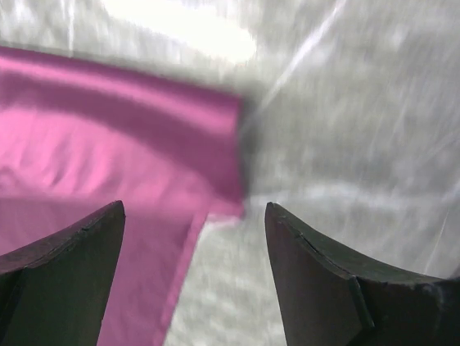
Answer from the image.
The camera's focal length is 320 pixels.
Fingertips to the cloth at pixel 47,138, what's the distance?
18 centimeters from the fingertips.

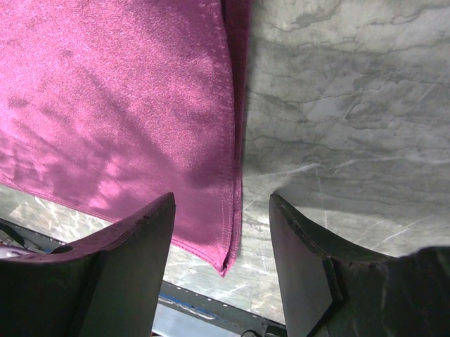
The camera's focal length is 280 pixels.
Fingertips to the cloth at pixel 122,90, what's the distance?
7 centimeters from the fingertips.

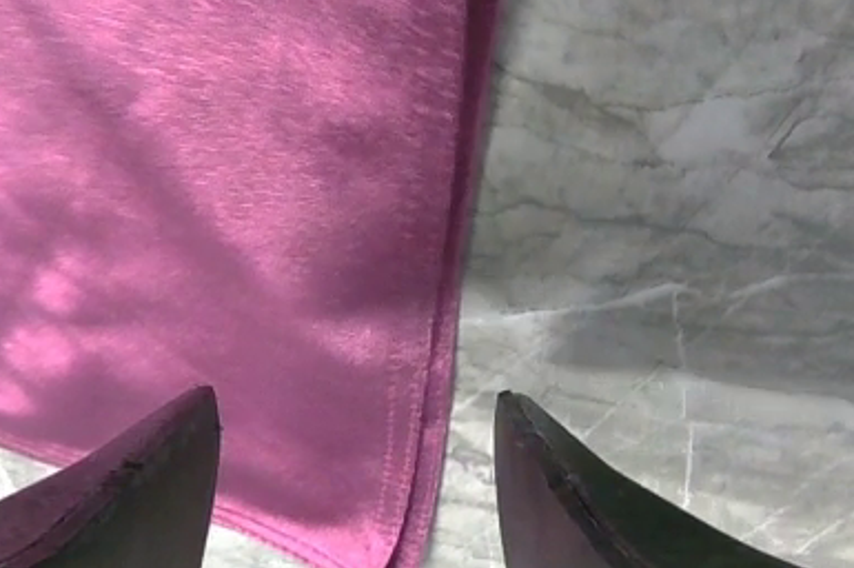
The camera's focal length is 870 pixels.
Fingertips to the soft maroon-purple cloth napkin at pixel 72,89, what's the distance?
7 centimeters from the fingertips.

